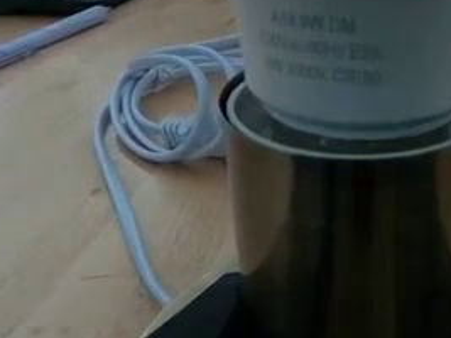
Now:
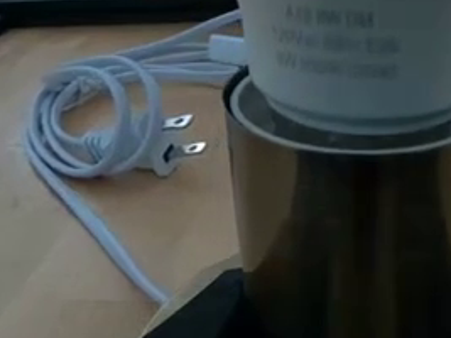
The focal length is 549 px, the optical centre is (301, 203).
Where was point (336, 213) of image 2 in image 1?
moved
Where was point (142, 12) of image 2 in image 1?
out of view
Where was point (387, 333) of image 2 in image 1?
on the gripper
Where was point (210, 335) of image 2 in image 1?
on the gripper
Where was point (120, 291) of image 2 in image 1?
hidden
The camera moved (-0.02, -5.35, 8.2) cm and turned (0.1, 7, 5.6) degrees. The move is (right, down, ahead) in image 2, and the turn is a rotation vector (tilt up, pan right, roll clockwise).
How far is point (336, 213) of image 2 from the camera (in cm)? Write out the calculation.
Same point in image 1: it moved, so can't triangulate
Estimated depth ≈ 7.1 cm
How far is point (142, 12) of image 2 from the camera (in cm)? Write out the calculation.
Same point in image 1: out of view, so can't triangulate
Estimated depth ≈ 39.5 cm
